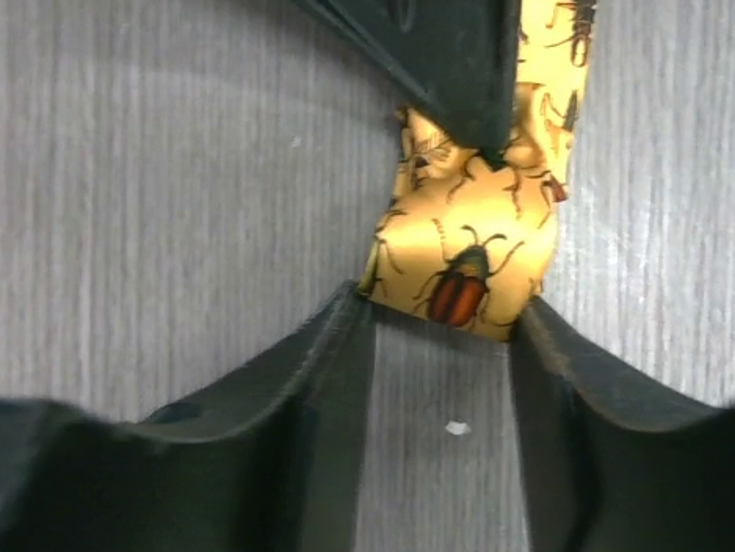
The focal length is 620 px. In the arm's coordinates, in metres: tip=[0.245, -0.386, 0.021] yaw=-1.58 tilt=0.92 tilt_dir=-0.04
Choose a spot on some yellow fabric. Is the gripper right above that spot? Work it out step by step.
Yellow fabric: at (464, 239)
Where the gripper would land: (440, 301)
Gap right in the picture ≈ 0.004 m
Gap up in the picture ≈ 0.015 m
Picture right, in the arm's axes = (cos(yaw), sin(yaw)) = (cos(-1.58), sin(-1.58)) = (-0.009, -1.000)
Picture up, in the arm's axes = (-sin(yaw), cos(yaw)) = (1.000, -0.009)
Move = gap right × picture right + gap up × picture up = 0.004 × (-0.009, -1.000) + 0.015 × (1.000, -0.009) = (0.015, -0.004) m
New position = tip + move = (0.245, -0.386) + (0.015, -0.004) = (0.260, -0.390) m
Length of the move = √(0.015² + (-0.004)²) = 0.016 m
Lined up (within 0.02 m)? 0.016 < 0.02, so yes
